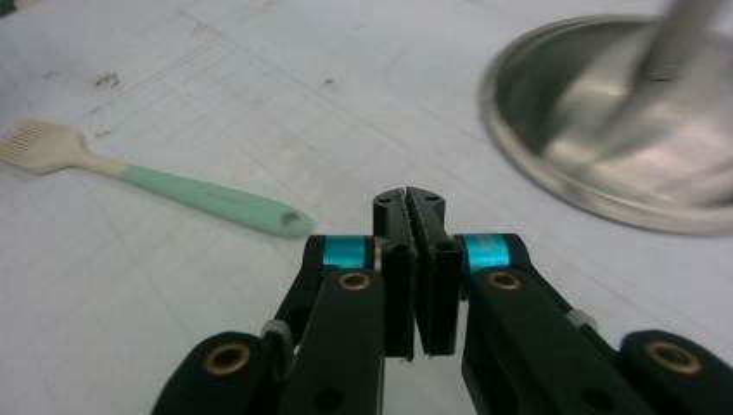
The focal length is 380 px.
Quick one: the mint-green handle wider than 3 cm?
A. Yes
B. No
B. No
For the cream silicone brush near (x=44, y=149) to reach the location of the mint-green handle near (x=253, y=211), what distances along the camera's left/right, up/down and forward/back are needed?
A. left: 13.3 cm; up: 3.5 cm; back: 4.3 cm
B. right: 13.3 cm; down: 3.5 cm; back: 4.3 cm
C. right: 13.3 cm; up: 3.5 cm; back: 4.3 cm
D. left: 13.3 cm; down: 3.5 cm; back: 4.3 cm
B. right: 13.3 cm; down: 3.5 cm; back: 4.3 cm
